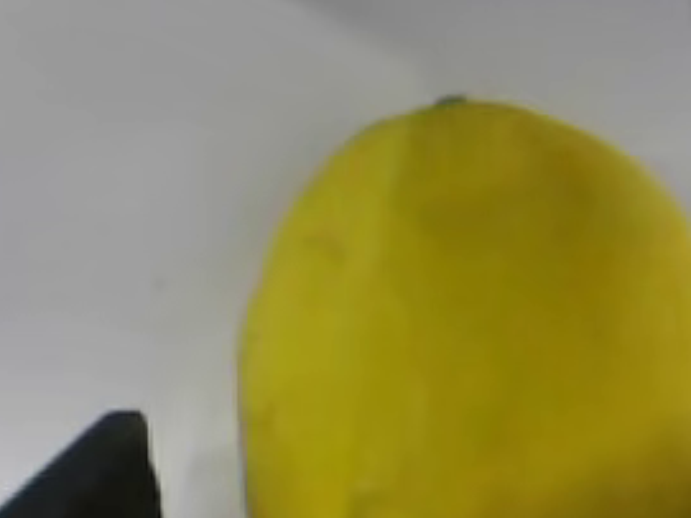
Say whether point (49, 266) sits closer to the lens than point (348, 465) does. No.
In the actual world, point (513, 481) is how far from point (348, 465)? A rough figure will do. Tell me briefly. Straight line: 14 mm.
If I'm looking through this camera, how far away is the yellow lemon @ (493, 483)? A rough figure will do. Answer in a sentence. It's 102 mm away.
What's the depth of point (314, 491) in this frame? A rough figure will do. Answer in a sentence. It's about 105 mm away.
